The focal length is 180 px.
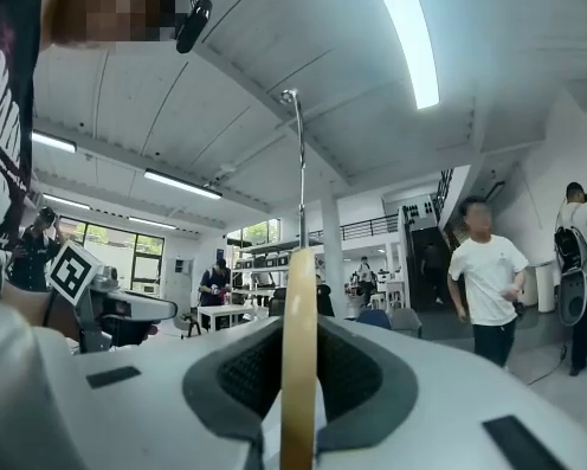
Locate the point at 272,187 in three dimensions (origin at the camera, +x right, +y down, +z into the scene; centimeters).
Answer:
(-38.7, -87.5, 322.0)

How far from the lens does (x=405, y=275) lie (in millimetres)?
3507

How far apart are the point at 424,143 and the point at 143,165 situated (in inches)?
154.77

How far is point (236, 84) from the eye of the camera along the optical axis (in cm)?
113.2

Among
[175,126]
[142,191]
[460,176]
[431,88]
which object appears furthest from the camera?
[142,191]

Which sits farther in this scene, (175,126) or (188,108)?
(175,126)

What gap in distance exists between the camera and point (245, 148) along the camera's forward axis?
216.0cm

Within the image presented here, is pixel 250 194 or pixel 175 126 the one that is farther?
pixel 250 194

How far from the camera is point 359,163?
8.125 feet

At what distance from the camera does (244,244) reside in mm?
5607

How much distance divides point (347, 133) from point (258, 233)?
4.614 meters

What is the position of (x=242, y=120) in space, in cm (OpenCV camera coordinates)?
(-57.1, -123.9, 169.8)

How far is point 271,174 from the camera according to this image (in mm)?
2799

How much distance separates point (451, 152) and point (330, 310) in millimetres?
2889

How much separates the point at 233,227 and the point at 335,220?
3037mm

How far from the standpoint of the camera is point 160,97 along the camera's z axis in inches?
49.67

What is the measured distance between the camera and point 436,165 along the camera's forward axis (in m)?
1.997
